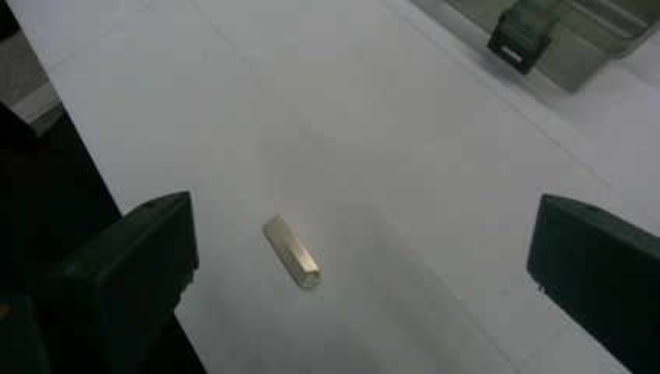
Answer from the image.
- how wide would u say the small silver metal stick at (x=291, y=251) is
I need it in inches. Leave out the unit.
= 0.5
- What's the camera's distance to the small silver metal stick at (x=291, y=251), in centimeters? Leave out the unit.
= 16.5
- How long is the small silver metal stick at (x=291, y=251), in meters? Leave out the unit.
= 0.038
